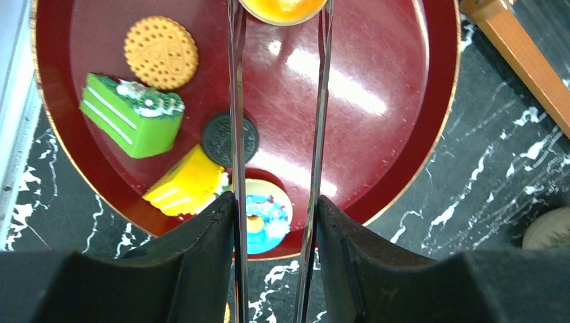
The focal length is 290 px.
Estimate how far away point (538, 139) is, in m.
0.289
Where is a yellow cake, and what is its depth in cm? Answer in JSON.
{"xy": [193, 183], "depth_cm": 21.3}
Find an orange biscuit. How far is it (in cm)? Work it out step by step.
Pixel: (160, 50)
Edges: (137, 76), (185, 28)
Span in the image = √((185 - 137)² + (76 - 28)²) = 68 px
True span ≈ 4.7 cm
Distance from the camera = focal length × true span / span in the image = 290 × 4.7 / 68 = 20.0 cm
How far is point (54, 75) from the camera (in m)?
0.194
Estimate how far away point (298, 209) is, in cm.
27.9
